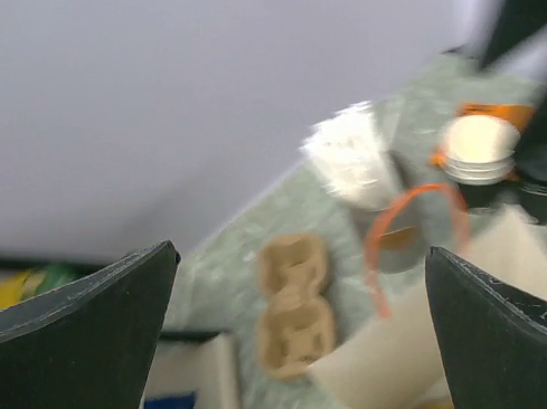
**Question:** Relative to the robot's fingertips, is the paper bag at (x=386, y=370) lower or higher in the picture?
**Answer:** Lower

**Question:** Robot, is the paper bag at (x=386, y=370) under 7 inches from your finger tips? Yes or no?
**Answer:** No

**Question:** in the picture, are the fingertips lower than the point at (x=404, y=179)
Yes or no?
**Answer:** Yes

